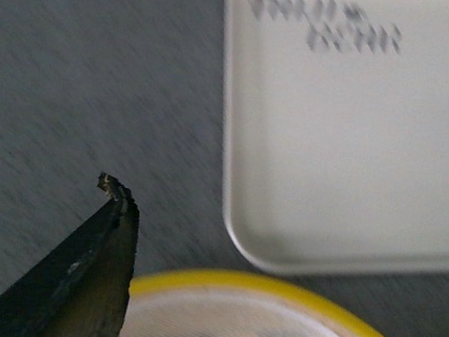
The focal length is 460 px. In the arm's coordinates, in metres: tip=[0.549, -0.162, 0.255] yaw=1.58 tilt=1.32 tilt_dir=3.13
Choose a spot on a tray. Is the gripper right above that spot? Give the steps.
Tray: pixel (365, 184)
Where the gripper would land: below the image
Error right in the image ≈ 0.078 m
Error up in the image ≈ 0.118 m
Image right, in the arm's axes = (cos(yaw), sin(yaw)) = (cos(1.58), sin(1.58)) = (-0.009, 1.000)
Image up, in the arm's axes = (-sin(yaw), cos(yaw)) = (-1.000, -0.009)
Move = error right × image right + error up × image up = 0.078 × (-0.009, 1.000) + 0.118 × (-1.000, -0.009) = (-0.119, 0.077) m
Goal = tip + move = (0.549, -0.162) + (-0.119, 0.077) = (0.430, -0.085) m
Length of the move = √((-0.119)² + 0.077²) = 0.142 m
Lined up (within 0.02 m)? 0.142 ≥ 0.02, so no
